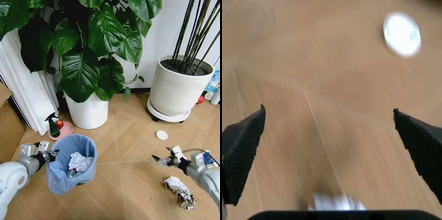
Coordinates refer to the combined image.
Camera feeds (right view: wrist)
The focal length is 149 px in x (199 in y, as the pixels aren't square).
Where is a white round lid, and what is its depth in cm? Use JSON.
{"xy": [401, 33], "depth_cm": 38.4}
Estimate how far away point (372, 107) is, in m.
0.33
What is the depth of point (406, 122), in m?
0.10
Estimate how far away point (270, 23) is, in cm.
40.7
